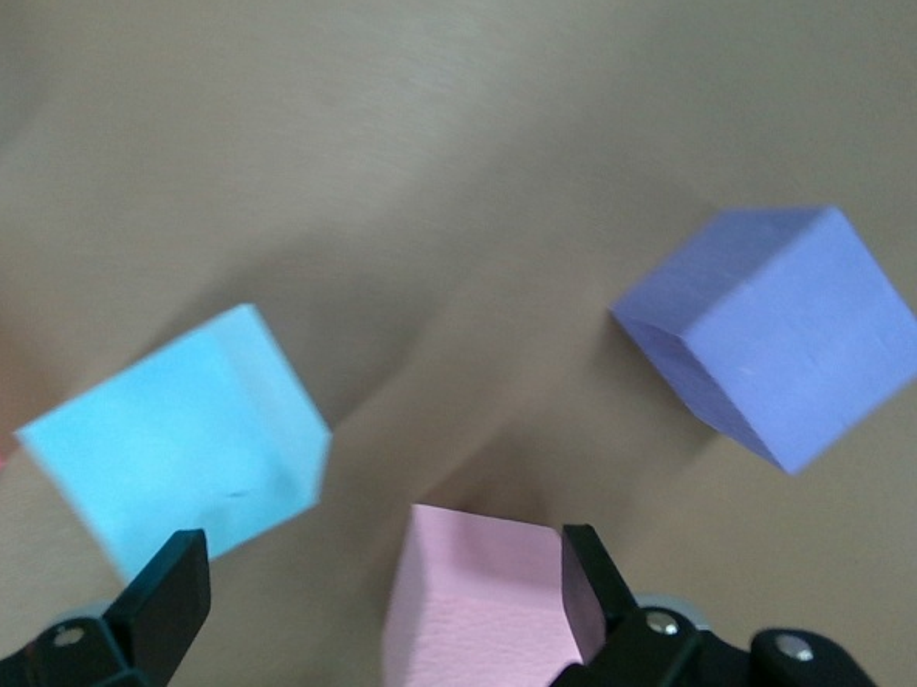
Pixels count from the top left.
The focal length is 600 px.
In a left-right mirrored copy of the photo, which side of the pink block at (474, 616) is the light blue block at (206, 438) on, right or left? Format: JSON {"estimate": "right"}
If the photo were rotated 180 degrees, which side would the light blue block at (206, 438) end up on, right or left? Format: JSON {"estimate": "right"}
Pulling a blind down over this picture from the top, which disappears first: the pink block at (474, 616) or the light blue block at (206, 438)? Format: JSON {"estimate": "the light blue block"}
